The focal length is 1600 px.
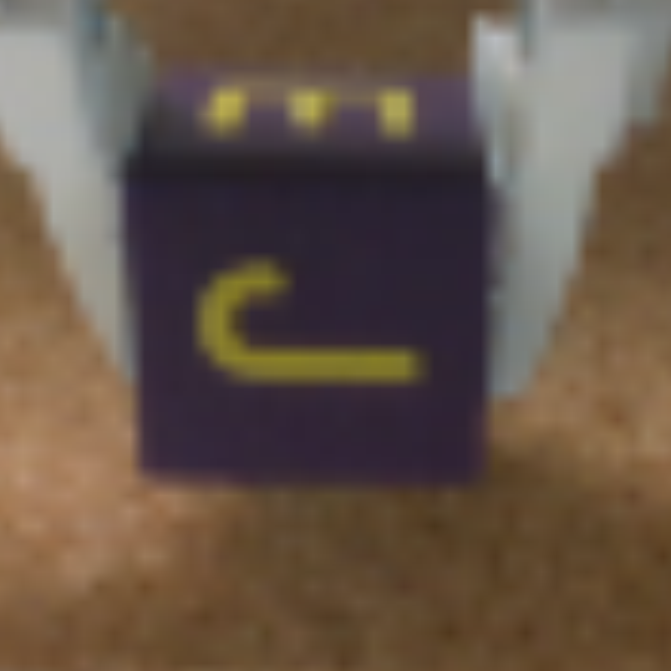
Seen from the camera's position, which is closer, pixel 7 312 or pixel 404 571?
pixel 404 571

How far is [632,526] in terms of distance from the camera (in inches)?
7.97

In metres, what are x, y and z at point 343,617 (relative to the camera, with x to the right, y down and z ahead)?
(0.001, 0.033, 0.188)

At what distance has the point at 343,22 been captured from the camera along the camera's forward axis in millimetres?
384

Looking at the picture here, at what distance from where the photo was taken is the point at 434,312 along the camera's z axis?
0.167 metres

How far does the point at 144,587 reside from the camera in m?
0.193

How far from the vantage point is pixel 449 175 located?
160 mm

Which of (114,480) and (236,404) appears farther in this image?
(114,480)

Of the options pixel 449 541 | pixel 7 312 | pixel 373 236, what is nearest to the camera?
pixel 373 236

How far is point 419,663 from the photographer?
0.596 ft

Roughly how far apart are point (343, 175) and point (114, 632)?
6.2 centimetres

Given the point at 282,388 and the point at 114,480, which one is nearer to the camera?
the point at 282,388

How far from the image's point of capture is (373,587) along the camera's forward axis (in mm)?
193

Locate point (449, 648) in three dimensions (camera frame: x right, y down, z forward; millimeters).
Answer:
(13, 36, 183)

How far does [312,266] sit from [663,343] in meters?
0.094

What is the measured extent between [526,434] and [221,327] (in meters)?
0.066

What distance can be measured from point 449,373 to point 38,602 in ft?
0.189

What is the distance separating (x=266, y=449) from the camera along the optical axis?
177 millimetres

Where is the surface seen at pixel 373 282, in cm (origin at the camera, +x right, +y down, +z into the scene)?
(0.4, -0.6, 16.6)

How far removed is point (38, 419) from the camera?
0.226 meters

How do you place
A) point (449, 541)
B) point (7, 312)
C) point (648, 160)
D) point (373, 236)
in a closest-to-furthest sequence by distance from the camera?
point (373, 236)
point (449, 541)
point (7, 312)
point (648, 160)

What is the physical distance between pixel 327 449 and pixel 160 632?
3.0 cm
